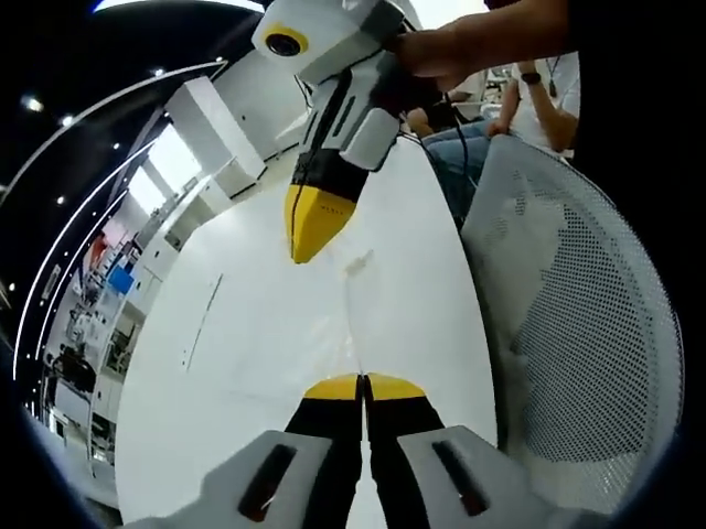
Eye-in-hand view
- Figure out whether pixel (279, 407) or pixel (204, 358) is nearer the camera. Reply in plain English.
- Pixel (279, 407) is nearer the lens.
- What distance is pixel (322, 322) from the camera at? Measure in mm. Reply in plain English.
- Estimated at 340 millimetres.
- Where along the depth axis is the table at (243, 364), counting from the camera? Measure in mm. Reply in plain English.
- 346 millimetres or so.
